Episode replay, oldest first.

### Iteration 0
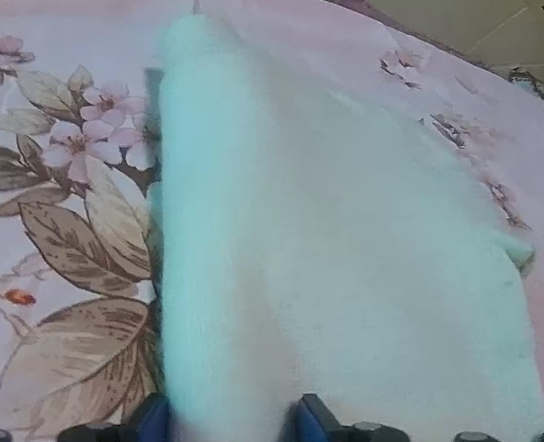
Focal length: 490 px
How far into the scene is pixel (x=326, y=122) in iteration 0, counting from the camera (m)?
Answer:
0.248
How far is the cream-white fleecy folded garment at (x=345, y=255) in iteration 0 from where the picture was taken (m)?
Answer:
0.193

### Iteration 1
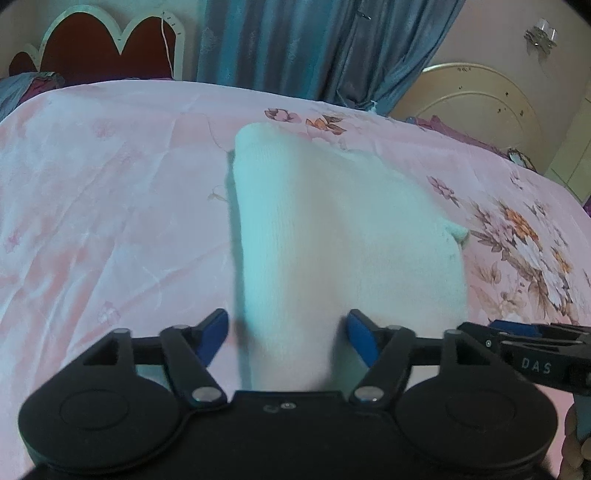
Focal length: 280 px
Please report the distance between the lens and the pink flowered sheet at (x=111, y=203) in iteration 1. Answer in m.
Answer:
0.220
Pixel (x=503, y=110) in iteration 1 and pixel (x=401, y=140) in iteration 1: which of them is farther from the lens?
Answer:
pixel (x=503, y=110) in iteration 1
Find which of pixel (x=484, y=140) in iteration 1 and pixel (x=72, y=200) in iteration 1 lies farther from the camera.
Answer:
pixel (x=484, y=140) in iteration 1
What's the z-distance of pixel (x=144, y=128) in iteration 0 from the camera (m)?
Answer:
0.248
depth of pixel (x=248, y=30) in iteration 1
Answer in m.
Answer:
1.061
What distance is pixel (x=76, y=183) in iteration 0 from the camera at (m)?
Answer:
0.203
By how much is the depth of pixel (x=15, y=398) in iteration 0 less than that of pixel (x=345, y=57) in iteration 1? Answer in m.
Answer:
1.075
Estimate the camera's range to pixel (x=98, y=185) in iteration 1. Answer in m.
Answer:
0.229
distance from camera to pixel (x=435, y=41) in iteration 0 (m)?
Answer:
1.777
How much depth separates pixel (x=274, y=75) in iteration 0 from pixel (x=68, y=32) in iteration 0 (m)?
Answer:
0.043
